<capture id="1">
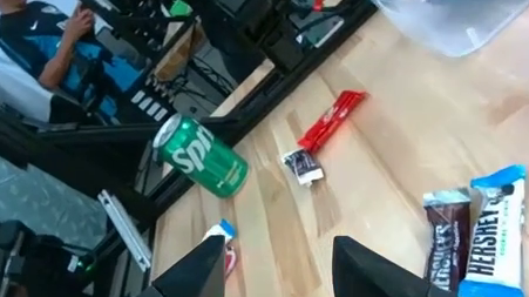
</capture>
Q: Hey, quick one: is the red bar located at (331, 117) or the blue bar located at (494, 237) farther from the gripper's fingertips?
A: red bar
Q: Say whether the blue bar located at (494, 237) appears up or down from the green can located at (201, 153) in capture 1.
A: down
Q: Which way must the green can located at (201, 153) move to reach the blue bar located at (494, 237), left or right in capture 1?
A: right
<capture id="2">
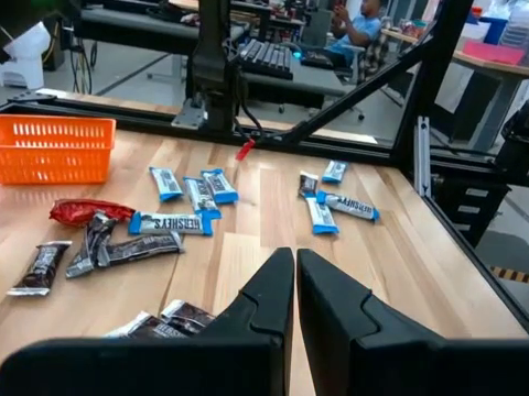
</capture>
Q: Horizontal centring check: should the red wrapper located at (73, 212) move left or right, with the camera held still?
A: right
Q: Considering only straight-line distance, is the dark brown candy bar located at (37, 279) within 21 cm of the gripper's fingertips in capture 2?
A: no
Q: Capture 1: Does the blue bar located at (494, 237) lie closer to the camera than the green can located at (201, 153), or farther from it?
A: closer
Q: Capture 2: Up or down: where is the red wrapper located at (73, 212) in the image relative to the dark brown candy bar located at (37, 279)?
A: up
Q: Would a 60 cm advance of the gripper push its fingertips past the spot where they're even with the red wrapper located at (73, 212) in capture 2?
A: yes
